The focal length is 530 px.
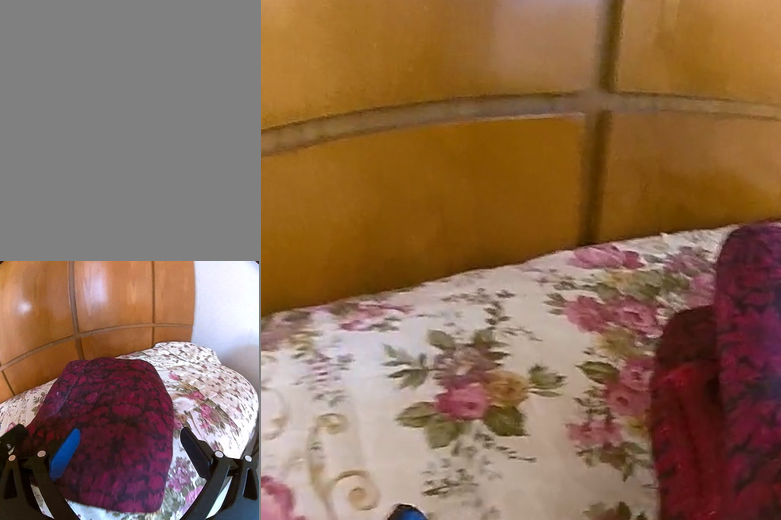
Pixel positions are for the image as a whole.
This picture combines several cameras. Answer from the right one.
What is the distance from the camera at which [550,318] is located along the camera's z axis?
0.408m

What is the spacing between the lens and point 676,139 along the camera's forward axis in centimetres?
55.5

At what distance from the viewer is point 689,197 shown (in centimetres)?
59.7

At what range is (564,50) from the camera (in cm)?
47.9

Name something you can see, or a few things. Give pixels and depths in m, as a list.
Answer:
- wooden panelled wall (463,13): 0.435 m

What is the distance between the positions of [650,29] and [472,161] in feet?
0.717

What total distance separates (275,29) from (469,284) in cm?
28.8

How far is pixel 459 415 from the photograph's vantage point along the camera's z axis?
315mm

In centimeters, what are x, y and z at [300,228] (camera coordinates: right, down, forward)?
(-20.6, -3.7, 46.6)

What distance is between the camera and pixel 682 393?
215mm

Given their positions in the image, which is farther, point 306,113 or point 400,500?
point 306,113

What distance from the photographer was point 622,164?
1.795ft

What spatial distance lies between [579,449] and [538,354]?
0.305 feet

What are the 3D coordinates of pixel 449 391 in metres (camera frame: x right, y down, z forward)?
(-0.048, 0.083, 0.334)

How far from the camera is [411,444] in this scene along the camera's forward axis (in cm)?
29.4

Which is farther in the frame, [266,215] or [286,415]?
[266,215]

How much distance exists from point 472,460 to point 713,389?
14.5 cm

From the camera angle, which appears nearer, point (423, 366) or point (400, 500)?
point (400, 500)
